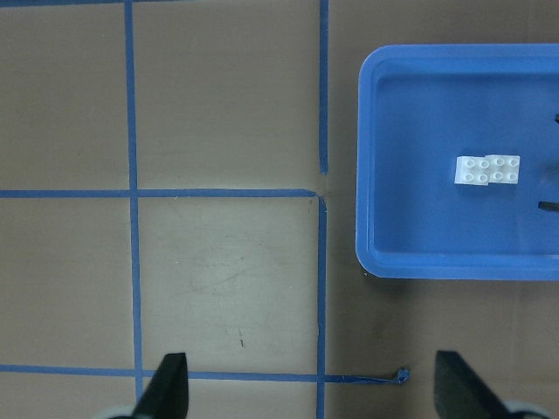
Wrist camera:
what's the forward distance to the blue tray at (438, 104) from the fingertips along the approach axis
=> 348 millimeters
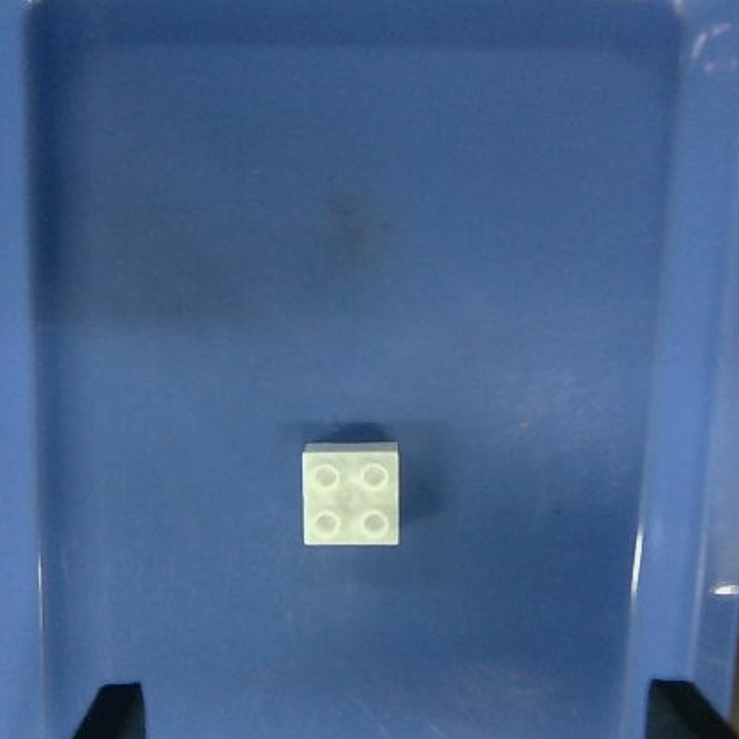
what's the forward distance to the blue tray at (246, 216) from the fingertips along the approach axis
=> 129 millimeters
